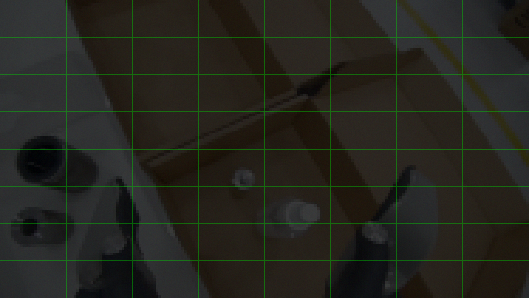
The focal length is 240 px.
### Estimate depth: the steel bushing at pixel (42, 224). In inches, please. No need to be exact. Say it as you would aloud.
Nine inches.

